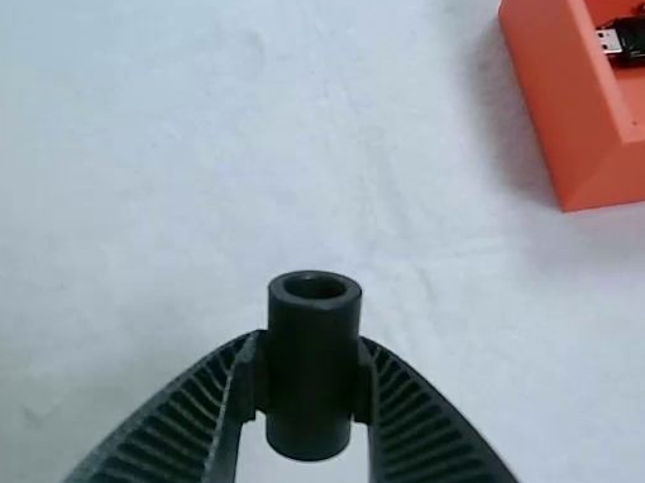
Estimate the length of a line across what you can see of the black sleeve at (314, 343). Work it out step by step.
True span ≈ 4.5 cm
Edges: (314, 271), (314, 460)
Apparent span = 460 - 271 = 189 px
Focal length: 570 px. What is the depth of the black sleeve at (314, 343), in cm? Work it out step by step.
Depth = focal length * true span / apparent span = 570 * 4.5 / 189 = 13.6 cm
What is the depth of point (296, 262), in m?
0.220
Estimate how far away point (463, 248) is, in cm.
22.1
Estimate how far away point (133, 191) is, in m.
0.233
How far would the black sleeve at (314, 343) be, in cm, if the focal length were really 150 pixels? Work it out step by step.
Depth = focal length * true span / apparent span = 150 * 4.5 / 189 = 3.6 cm
